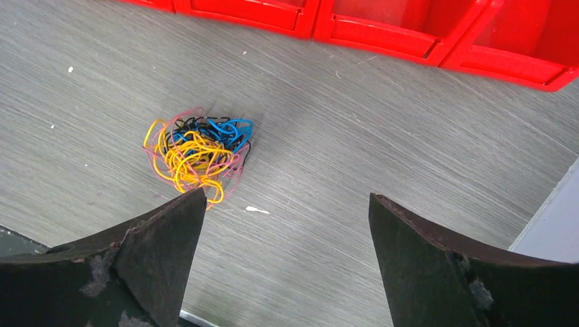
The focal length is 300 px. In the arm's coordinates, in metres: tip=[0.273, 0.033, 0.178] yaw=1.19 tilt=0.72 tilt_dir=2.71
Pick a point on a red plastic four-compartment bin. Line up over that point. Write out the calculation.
Red plastic four-compartment bin: at (507, 40)
Spot straight below the gripper: (282, 154)
Offset right in the picture ≈ 0.230 m
Offset up in the picture ≈ 0.119 m
Picture right, in the arm's axes = (cos(yaw), sin(yaw)) = (cos(1.19), sin(1.19)) = (0.372, 0.928)
Picture up, in the arm's axes = (-sin(yaw), cos(yaw)) = (-0.928, 0.372)
Move = offset right · picture right + offset up · picture up = 0.230 · (0.372, 0.928) + 0.119 · (-0.928, 0.372) = (-0.025, 0.258) m
Target = tip + move = (0.273, 0.033) + (-0.025, 0.258) = (0.248, 0.291) m
Distance to move = √((-0.025)² + 0.258²) = 0.259 m
Lined up before moving (within 0.02 m)? 0.259 ≥ 0.02, so no
